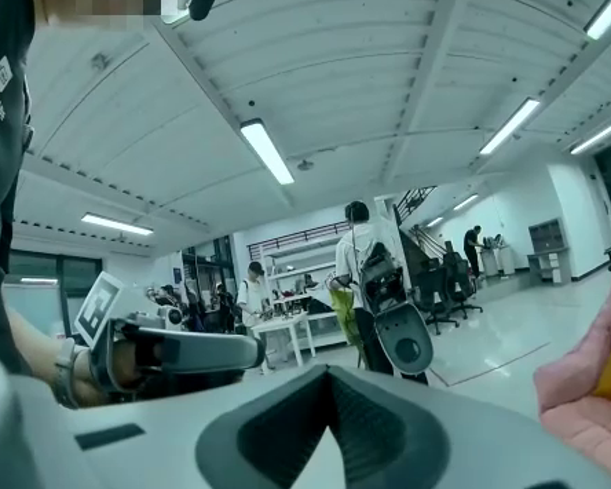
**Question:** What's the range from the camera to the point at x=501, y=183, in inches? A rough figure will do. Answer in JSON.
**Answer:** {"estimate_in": 147}

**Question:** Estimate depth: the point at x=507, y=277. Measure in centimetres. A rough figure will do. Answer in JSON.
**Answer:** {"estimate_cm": 359}

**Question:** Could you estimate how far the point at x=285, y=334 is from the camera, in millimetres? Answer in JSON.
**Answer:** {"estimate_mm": 3573}

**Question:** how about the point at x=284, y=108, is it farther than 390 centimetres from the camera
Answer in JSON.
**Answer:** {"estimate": false}

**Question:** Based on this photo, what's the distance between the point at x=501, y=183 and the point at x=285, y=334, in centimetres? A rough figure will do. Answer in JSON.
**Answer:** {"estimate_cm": 601}

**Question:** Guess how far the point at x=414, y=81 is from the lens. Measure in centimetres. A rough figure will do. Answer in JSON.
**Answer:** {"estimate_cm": 170}

